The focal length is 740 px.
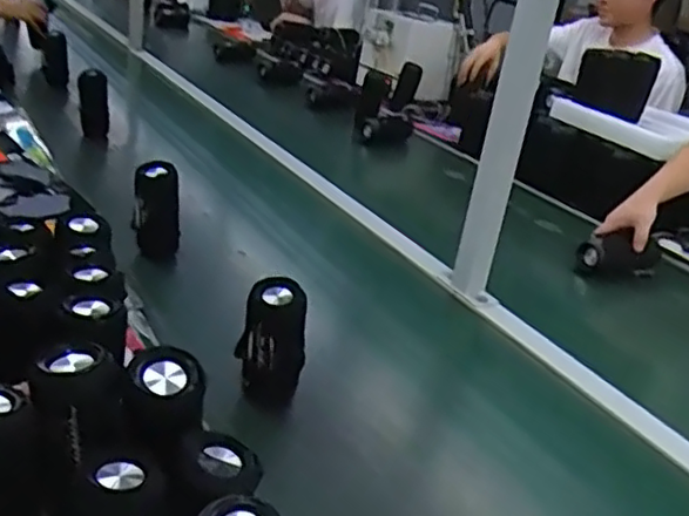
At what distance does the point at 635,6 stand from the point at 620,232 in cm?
116.7

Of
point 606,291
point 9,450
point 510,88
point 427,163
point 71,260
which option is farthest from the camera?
point 427,163

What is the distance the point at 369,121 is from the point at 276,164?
0.390 meters

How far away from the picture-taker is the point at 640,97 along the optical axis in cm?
187.9

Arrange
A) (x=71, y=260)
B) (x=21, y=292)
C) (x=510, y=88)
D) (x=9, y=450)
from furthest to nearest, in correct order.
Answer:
(x=510, y=88), (x=71, y=260), (x=21, y=292), (x=9, y=450)

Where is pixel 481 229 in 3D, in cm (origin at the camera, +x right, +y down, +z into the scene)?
(21.6, -4.5, 118.6)

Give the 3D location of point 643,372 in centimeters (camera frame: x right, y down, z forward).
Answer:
(60.4, 23.1, 153.5)

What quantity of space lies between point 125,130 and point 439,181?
1.164 m

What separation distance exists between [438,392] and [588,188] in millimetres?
726

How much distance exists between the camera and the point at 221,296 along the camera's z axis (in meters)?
1.087

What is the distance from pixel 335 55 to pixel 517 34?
1.864 m

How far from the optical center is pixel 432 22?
94.85 inches

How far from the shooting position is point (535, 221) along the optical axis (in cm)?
163.2

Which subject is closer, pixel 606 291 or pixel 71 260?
pixel 71 260

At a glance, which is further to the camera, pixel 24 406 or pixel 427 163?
pixel 427 163

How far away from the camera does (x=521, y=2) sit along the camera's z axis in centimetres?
105.2

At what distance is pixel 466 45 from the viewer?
2473mm

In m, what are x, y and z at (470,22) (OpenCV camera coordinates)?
(0.423, -0.796, 2.540)

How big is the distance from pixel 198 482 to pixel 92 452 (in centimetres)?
9.8

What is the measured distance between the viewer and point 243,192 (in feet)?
5.531

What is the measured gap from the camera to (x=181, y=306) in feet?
3.428

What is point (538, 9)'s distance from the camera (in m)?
1.054

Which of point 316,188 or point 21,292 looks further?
point 316,188
